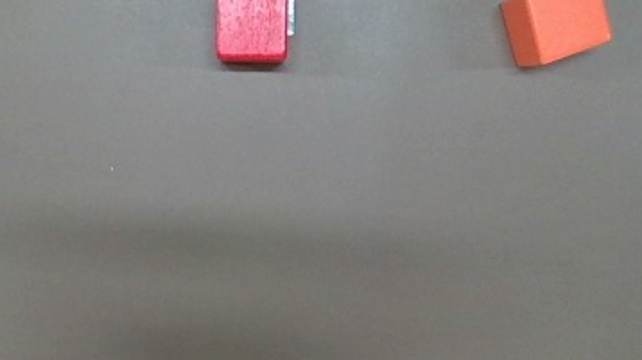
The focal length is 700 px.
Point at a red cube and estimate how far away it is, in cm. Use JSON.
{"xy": [253, 25], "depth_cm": 48.4}
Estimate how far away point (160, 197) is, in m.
0.556
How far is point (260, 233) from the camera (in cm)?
56.1
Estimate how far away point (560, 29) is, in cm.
47.3
